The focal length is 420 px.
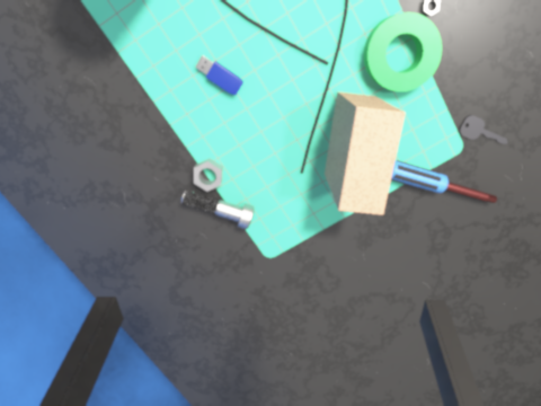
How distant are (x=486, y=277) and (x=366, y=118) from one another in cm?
27.2

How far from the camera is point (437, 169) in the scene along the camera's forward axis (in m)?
0.405

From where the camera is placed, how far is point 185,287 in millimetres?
455

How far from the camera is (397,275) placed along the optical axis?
1.472ft

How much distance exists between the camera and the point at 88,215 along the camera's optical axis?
0.426 m

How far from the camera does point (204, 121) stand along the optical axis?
0.390 meters

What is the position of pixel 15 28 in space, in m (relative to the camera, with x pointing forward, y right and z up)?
(0.364, -0.216, 0.148)

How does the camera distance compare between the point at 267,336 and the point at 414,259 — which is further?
the point at 267,336

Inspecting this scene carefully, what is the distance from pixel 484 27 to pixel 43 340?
0.684 meters

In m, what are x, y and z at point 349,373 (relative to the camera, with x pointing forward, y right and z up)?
(0.498, 0.096, -0.206)

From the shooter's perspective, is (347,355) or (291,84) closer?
(291,84)

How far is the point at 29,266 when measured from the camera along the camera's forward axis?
673 mm

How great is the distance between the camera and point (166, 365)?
494mm

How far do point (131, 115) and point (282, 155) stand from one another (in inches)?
5.66

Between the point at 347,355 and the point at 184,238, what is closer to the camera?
the point at 184,238

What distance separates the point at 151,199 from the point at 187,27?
0.164m

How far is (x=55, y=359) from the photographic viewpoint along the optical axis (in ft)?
2.063
